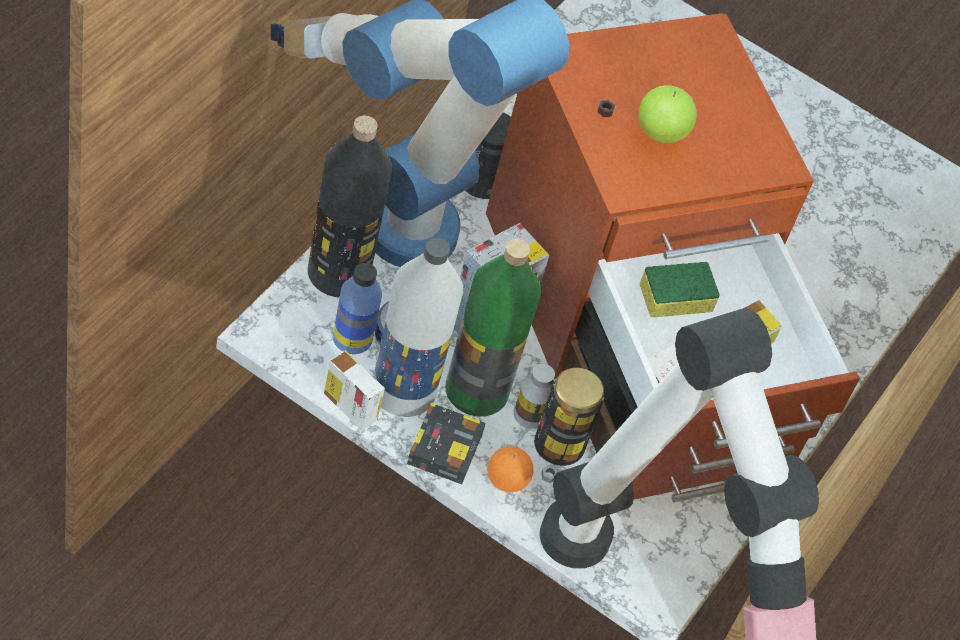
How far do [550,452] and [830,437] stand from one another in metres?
1.31

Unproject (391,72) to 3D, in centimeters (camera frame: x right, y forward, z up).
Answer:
(-11.6, 273.1, 32.5)

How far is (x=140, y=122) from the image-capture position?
109.69 inches

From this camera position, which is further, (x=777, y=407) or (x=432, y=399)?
(x=432, y=399)

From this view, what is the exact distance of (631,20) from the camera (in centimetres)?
328.6

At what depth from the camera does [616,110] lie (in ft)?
8.75

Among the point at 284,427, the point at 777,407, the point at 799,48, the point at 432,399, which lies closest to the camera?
the point at 777,407

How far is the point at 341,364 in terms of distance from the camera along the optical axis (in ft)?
8.89

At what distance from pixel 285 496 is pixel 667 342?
3.826ft

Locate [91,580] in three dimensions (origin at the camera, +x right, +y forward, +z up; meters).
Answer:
(-0.652, 3.492, -0.437)

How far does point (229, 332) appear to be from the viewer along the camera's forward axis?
2.81 meters

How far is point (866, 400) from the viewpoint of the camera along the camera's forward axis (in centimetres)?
398.7

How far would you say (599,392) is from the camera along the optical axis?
2.67m

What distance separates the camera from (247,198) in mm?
3273

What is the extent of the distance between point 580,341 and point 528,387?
3.79 inches

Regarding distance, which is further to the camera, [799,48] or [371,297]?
[799,48]

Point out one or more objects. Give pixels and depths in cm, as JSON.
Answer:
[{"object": "box", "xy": [354, 390], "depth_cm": 270.2}, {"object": "bottle", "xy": [534, 396], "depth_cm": 273.7}]

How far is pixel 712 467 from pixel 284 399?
4.292 ft
